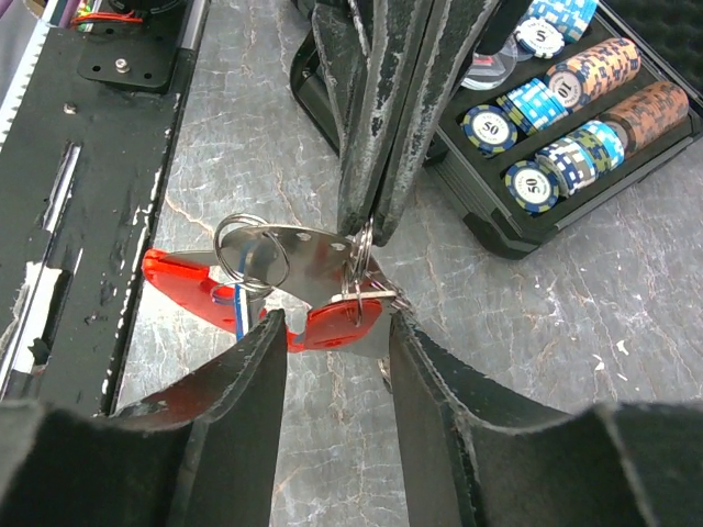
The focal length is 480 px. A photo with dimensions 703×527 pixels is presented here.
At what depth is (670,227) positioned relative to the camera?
1.318ft

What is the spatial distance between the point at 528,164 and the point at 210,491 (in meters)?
0.329

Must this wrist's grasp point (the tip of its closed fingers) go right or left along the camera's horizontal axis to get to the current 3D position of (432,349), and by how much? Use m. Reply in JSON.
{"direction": "right", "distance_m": 0.023}

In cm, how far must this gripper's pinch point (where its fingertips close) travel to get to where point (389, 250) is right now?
21.1

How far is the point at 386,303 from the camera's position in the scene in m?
0.148

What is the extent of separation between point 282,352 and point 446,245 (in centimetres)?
25.7

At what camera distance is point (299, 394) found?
0.310m

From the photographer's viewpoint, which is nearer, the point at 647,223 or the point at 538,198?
the point at 538,198

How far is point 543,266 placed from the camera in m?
0.371

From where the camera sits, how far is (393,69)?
0.097 meters

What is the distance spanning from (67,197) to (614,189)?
392 mm

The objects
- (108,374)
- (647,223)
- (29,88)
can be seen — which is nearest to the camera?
(108,374)

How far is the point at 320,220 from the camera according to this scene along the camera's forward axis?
357 millimetres

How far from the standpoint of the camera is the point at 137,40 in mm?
381

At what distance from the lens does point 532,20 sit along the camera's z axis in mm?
377

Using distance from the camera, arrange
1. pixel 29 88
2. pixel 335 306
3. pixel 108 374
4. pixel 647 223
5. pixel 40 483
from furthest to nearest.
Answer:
pixel 647 223 → pixel 29 88 → pixel 108 374 → pixel 335 306 → pixel 40 483

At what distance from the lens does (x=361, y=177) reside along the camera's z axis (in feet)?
0.340

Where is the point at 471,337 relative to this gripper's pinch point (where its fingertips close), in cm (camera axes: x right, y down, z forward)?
(9.0, 3.6, 19.2)

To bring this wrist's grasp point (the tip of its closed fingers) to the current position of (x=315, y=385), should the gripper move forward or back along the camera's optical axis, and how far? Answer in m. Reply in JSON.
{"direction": "forward", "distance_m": 0.165}

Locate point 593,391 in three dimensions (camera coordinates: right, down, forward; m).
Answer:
(0.173, 0.091, 0.340)

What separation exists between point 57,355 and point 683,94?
48.2cm

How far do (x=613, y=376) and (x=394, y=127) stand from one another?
12.77 inches

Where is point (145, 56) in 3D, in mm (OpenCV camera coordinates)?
(-166, -166, 377)

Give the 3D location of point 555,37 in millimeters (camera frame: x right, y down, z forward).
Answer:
(160, -178, 375)

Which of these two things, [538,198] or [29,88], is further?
[29,88]

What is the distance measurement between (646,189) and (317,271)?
0.383 m

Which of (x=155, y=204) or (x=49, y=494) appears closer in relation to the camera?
(x=49, y=494)
